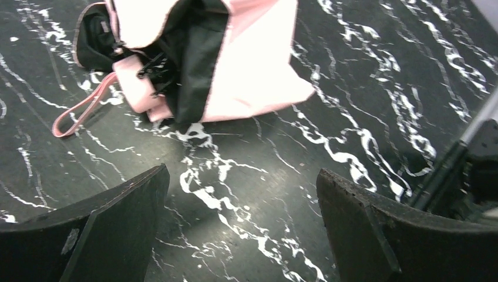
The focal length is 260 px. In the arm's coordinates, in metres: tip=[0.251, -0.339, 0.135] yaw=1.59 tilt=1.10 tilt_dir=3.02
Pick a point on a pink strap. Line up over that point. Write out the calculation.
Pink strap: at (109, 79)
Spot straight below the gripper: (211, 183)
Error right in the image ≈ -0.100 m
Error up in the image ≈ 0.091 m
Image right, in the arm's axes = (cos(yaw), sin(yaw)) = (cos(1.59), sin(1.59)) = (-0.019, 1.000)
Image up, in the arm's axes = (-sin(yaw), cos(yaw)) = (-1.000, -0.019)
Move = error right × image right + error up × image up = -0.100 × (-0.019, 1.000) + 0.091 × (-1.000, -0.019) = (-0.089, -0.102) m
Goal = tip + move = (0.251, -0.339) + (-0.089, -0.102) = (0.162, -0.441) m
Distance to move = √((-0.089)² + (-0.102)²) = 0.135 m
Lined up before the move (within 0.02 m)? 0.135 ≥ 0.02, so no
